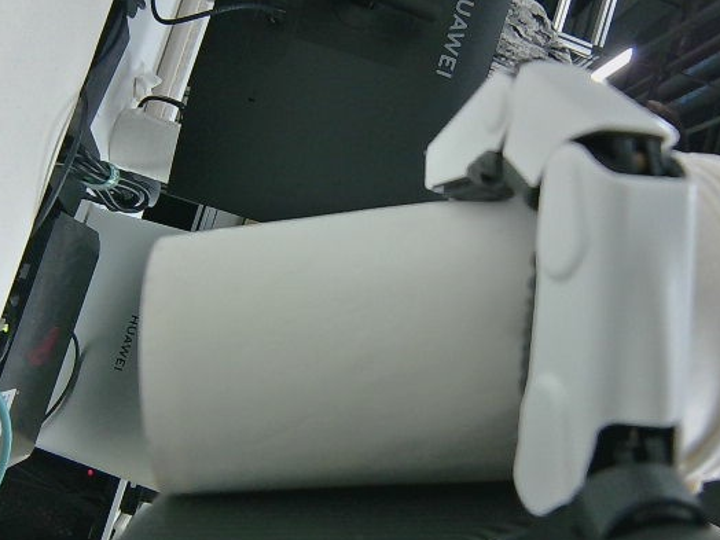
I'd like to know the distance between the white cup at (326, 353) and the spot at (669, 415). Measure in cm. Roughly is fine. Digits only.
5
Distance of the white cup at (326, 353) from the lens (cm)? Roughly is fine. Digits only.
11
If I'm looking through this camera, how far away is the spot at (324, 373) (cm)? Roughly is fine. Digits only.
11
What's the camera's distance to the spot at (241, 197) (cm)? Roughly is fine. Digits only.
74
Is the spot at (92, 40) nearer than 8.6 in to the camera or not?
nope
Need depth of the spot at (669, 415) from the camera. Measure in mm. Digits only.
84
